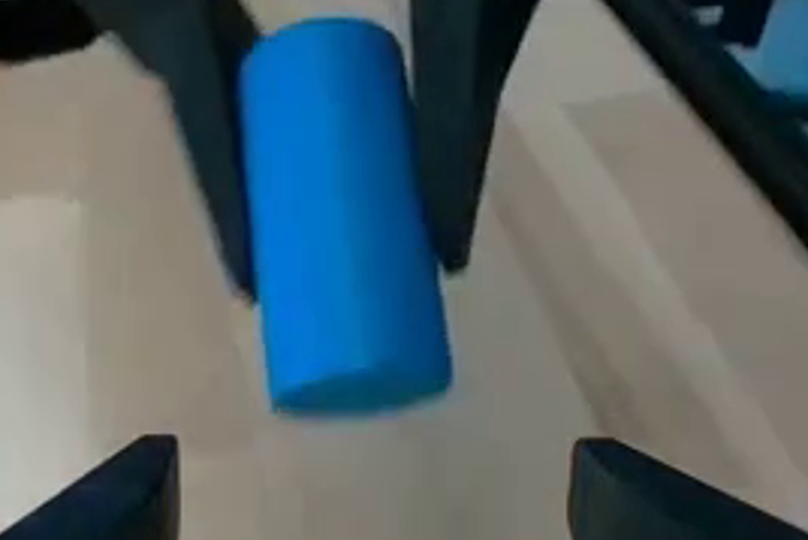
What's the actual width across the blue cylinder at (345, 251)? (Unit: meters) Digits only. 0.026
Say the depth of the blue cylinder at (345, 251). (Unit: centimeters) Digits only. 14.1
